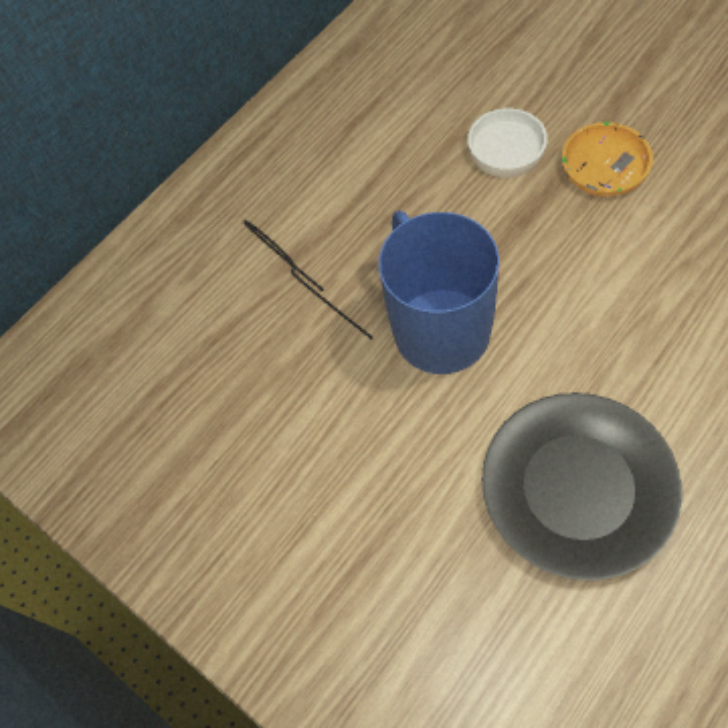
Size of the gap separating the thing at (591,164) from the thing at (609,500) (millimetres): 225 mm
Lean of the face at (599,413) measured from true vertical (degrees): 75 deg
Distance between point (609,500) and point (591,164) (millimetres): 362 mm
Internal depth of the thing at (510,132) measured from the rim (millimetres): 13 mm
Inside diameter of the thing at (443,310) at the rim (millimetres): 97 mm
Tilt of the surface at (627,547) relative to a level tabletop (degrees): 17 deg
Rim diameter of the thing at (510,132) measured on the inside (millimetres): 76 mm
